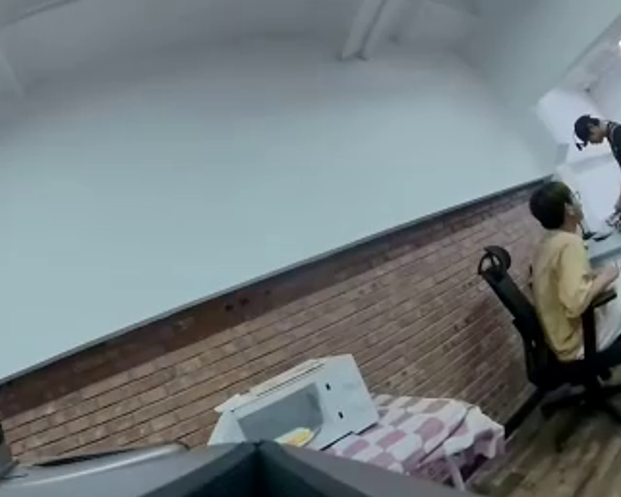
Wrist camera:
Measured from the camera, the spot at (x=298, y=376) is 34.6 inches away.
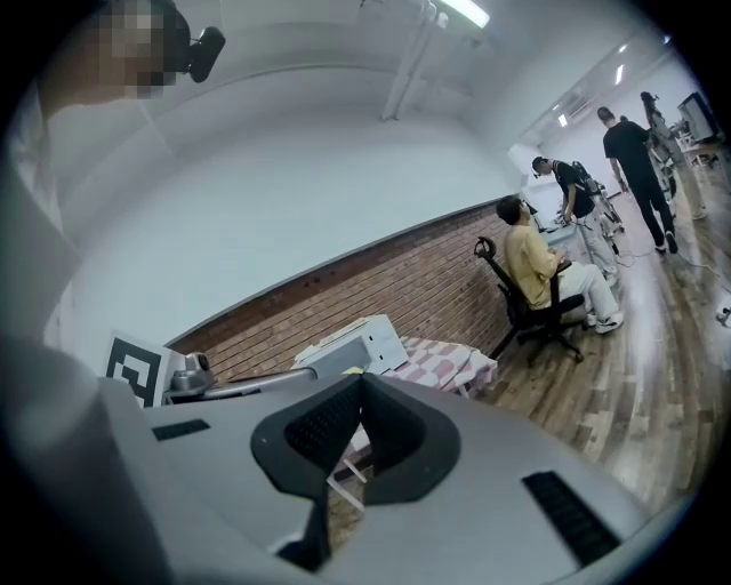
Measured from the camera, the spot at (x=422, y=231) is 55.2 inches away.
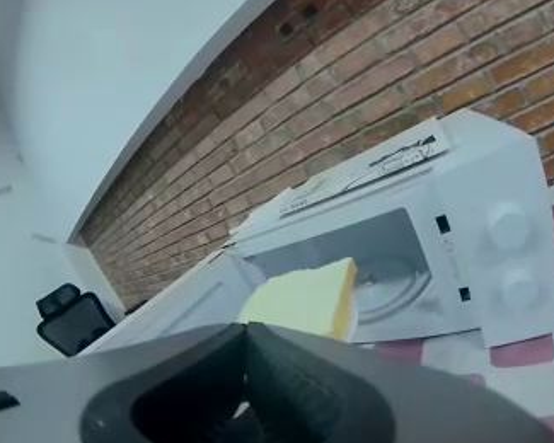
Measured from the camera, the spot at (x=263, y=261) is 19.1 inches away.
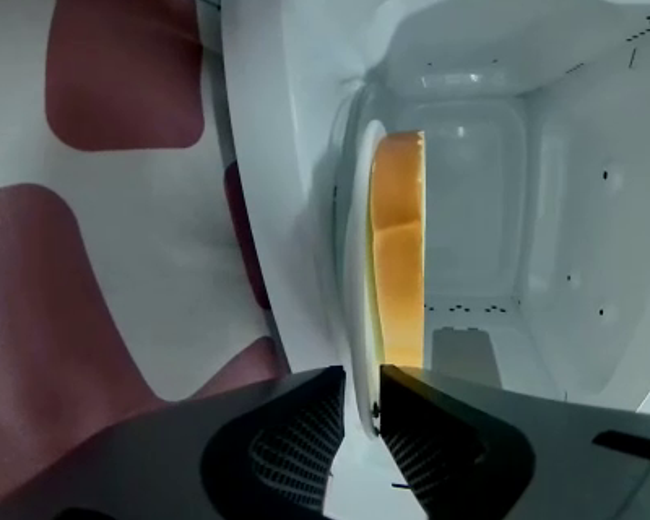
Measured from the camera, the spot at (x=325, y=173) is 4.4 inches away.
